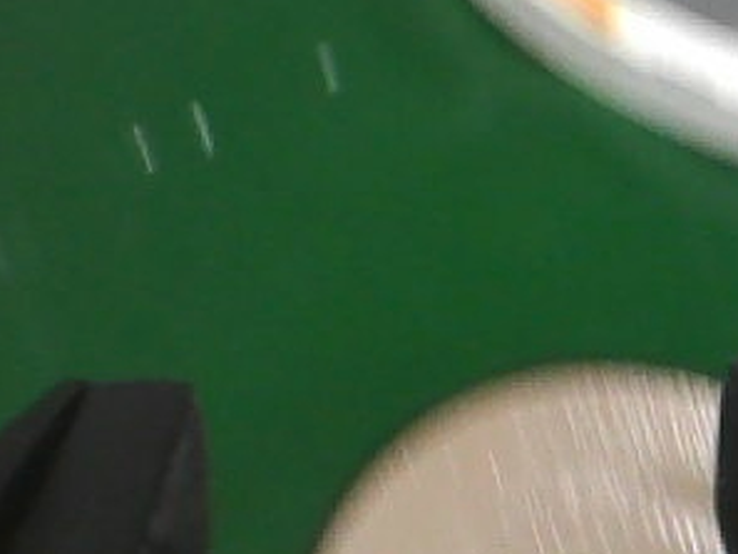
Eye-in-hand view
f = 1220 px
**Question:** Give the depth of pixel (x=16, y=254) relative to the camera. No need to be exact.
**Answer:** ~50 cm

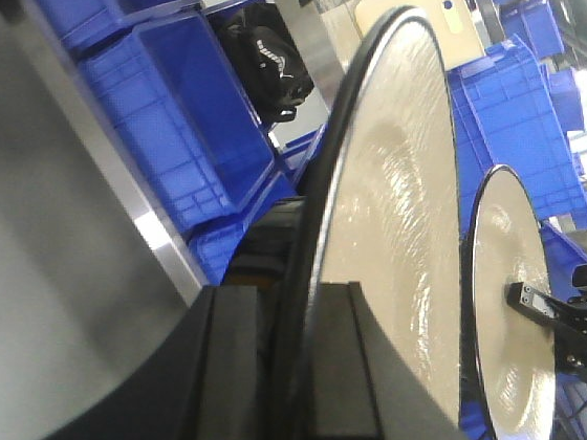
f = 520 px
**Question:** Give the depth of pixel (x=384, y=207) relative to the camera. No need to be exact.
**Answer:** ~20 cm

